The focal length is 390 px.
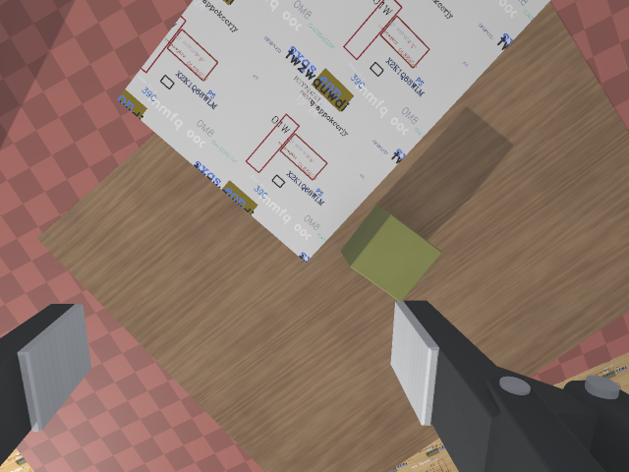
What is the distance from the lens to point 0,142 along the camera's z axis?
310 millimetres

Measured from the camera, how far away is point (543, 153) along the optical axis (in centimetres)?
35.5

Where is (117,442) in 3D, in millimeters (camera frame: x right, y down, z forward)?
(-197, 207, 379)

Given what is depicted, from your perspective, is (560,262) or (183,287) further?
(560,262)

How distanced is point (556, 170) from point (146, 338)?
15.55 inches

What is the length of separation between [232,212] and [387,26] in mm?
197

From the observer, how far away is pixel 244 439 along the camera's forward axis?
1.277 ft

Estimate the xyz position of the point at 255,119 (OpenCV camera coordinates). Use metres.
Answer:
(-0.050, -0.097, 0.326)

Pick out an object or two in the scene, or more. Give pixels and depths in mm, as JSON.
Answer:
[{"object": "cube", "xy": [389, 253], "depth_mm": 308}]

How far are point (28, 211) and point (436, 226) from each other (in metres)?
0.359

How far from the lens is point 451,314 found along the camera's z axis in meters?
0.380

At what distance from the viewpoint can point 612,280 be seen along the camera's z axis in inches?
15.21

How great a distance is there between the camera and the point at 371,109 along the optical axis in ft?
1.092

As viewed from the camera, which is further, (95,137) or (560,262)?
(560,262)

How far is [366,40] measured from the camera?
1.054 feet

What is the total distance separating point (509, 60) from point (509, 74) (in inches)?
0.42

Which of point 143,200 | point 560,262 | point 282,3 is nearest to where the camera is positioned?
point 282,3

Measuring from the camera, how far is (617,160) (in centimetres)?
36.2
